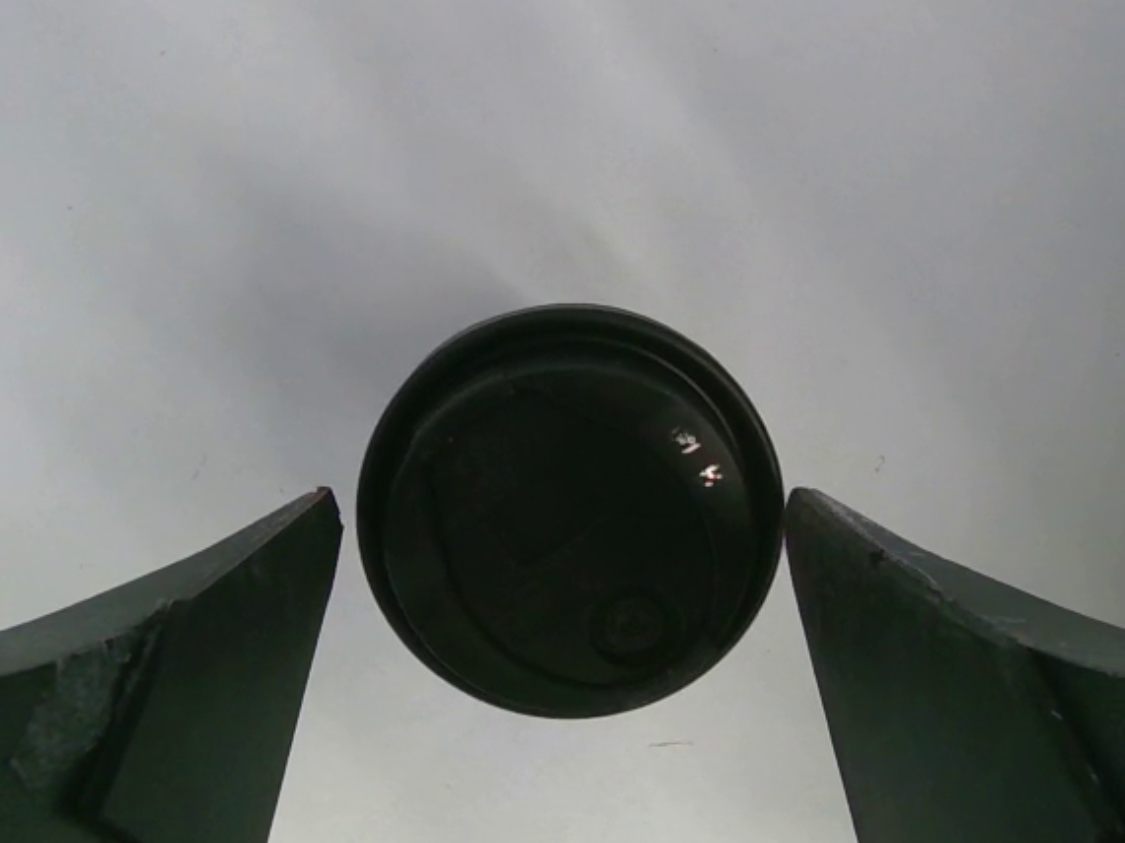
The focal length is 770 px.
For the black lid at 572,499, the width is 80 mm.
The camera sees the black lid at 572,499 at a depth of 139 mm.
